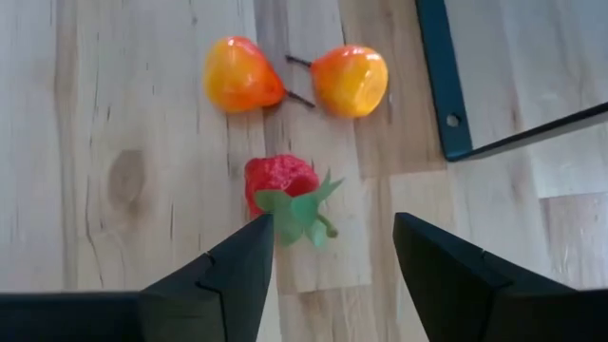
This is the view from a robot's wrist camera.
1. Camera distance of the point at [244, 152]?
About 14.8 centimeters.
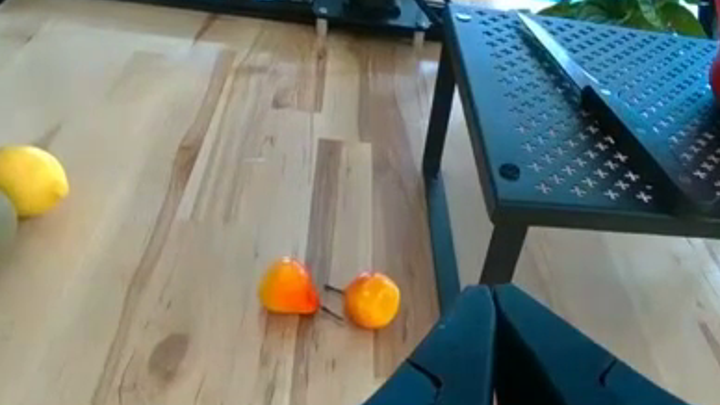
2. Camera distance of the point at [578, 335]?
About 7.8 centimeters.
